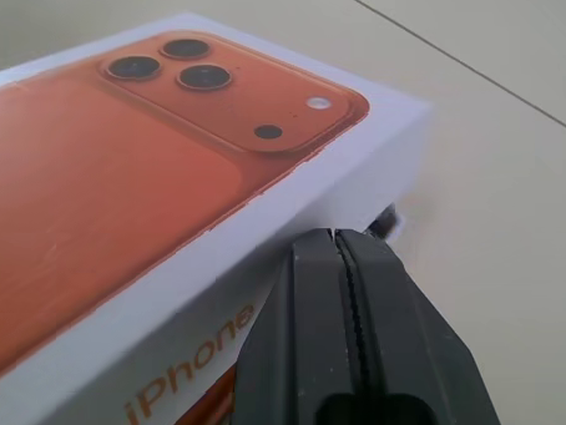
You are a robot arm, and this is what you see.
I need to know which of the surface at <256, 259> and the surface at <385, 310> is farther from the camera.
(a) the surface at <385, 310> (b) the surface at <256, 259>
b

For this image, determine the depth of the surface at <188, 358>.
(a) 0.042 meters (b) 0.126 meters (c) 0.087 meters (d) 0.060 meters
c

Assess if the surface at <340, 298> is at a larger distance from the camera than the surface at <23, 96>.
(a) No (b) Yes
a

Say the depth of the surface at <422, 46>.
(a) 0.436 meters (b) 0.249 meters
b

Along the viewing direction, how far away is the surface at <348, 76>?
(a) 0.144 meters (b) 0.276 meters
a

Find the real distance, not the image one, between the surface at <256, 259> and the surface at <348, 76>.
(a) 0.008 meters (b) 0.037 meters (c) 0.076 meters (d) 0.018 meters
c

